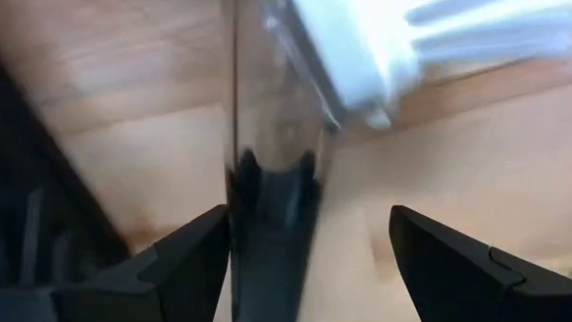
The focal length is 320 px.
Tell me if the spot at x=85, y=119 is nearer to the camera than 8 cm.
no
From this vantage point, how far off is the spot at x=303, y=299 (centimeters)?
15.8
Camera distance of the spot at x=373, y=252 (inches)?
5.6
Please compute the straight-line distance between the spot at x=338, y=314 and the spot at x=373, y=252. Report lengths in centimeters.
4.6
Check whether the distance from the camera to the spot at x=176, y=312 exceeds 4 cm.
yes
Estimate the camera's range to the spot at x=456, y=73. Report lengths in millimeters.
101
